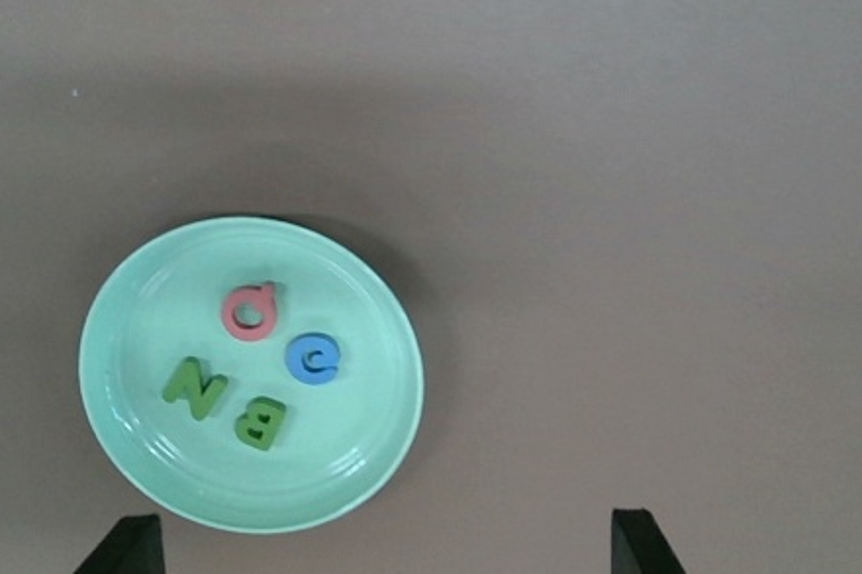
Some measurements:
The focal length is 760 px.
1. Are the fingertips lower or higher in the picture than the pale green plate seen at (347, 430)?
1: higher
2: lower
2
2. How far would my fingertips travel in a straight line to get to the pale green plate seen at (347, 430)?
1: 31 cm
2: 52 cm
1
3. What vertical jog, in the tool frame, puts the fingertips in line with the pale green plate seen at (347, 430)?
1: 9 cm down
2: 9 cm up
1
